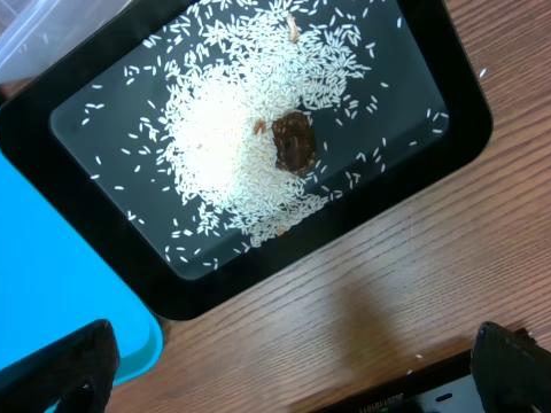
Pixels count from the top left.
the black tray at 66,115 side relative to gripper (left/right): left
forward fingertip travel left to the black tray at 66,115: 19.0 centimeters
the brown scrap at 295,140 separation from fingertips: 17.5 centimeters
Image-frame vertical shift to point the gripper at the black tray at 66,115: up
